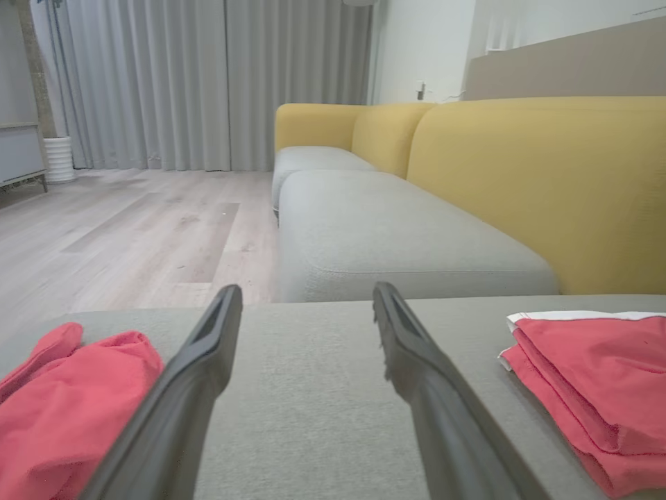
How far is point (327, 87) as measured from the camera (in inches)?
139.83

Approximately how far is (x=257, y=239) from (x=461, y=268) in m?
1.217

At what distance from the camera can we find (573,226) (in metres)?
0.762

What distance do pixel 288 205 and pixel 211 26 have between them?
9.689ft

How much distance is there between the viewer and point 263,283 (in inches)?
50.77

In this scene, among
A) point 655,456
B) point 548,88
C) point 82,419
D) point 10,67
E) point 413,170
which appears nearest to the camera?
point 82,419

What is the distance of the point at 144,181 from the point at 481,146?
281.8 centimetres

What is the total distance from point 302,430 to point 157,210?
219.9 cm

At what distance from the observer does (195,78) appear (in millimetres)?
3273

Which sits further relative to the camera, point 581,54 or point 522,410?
point 581,54

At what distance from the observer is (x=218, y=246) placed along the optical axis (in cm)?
159.3

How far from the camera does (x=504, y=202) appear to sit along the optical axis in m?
0.983

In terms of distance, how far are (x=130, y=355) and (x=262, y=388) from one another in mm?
115

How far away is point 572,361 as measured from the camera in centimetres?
29.1

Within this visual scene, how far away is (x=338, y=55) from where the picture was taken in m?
3.461

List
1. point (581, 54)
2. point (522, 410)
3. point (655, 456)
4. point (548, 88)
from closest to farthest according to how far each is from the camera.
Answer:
point (655, 456)
point (522, 410)
point (581, 54)
point (548, 88)

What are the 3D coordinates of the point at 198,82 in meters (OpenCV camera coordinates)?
(-1.329, -1.658, 3.297)

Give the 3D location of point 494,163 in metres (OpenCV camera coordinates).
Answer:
(0.472, -0.254, 1.041)

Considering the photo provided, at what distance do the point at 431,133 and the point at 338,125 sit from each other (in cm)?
145.4

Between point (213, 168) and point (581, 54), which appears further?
point (213, 168)

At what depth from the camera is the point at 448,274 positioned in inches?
26.84

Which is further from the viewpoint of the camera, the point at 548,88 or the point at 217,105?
the point at 217,105

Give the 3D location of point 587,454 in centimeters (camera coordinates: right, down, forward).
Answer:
(18.1, 14.6, 24.1)
